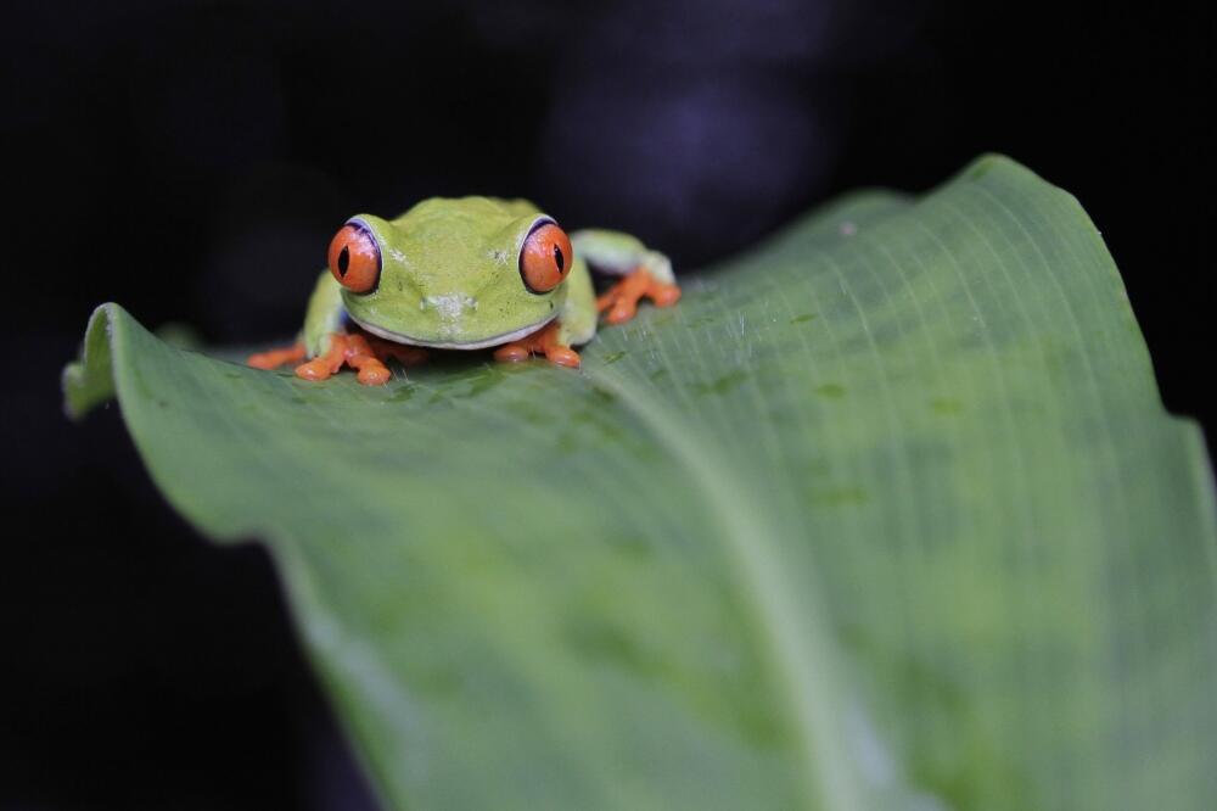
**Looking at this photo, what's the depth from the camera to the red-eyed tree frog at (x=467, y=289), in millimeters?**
About 138mm.

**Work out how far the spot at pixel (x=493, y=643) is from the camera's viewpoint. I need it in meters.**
Looks like 0.092m.

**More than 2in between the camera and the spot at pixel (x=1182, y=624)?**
Yes

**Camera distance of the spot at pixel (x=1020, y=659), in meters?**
0.095m, roughly.

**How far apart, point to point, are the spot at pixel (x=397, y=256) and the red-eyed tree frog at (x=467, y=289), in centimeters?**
Close to 0.7cm.

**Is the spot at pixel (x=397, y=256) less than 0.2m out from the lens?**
Yes

